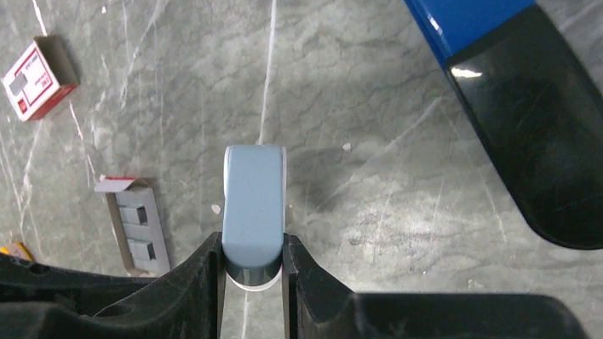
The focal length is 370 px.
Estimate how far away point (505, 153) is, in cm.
9.9
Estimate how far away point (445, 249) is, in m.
0.173
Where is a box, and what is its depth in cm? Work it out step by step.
Position in the image: (39, 80)
Edge pixels: (20, 57), (59, 100)
Span in the image = sqrt((59 - 20)^2 + (100 - 57)^2) = 58 px
Real span: about 4.0 cm
Depth = focal length * real span / span in the image = 370 * 4.0 / 58 = 25.5 cm
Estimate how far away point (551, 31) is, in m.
0.090
